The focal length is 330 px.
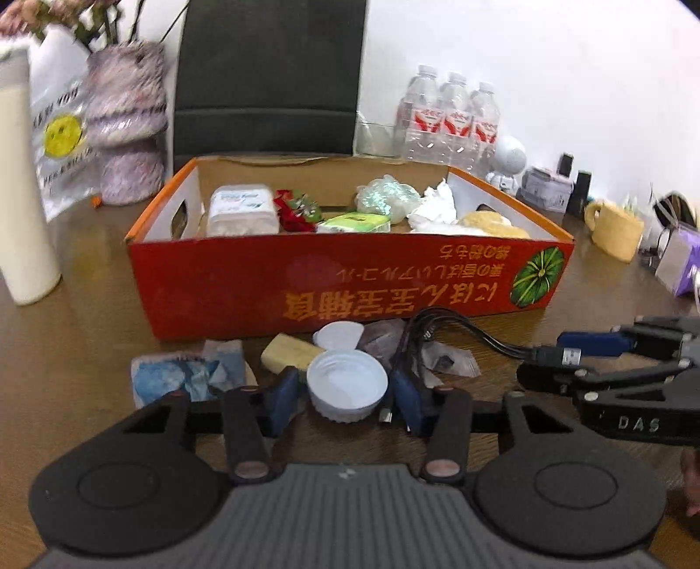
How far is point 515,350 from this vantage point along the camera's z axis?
209 millimetres

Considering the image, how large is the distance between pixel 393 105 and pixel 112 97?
459 mm

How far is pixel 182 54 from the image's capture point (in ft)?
0.983

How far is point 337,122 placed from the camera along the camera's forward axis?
0.404 m

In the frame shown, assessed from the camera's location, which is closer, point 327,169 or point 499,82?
point 327,169

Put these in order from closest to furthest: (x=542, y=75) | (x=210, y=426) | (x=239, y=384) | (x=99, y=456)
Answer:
(x=99, y=456)
(x=210, y=426)
(x=239, y=384)
(x=542, y=75)

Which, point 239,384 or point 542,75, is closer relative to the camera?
point 239,384

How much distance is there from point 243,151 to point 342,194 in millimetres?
155

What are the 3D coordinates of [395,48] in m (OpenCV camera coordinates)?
(0.080, -0.424, 0.445)

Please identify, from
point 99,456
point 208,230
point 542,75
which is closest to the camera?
point 99,456

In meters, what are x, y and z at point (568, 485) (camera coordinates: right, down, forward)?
(0.044, 0.038, 0.046)

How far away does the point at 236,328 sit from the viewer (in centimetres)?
18.8

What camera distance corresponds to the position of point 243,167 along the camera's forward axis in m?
0.338

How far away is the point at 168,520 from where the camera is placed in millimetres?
40

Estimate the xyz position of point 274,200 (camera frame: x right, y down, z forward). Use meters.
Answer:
(-0.073, -0.091, 0.305)

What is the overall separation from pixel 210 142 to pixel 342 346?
0.355 meters

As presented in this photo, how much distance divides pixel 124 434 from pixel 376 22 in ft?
2.013

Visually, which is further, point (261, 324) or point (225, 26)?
point (225, 26)

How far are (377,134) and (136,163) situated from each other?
15.59 inches

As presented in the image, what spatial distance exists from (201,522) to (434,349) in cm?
17.7

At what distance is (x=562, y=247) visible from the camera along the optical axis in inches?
8.79

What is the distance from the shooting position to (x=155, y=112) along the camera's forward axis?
0.352m

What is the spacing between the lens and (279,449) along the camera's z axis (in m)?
0.140
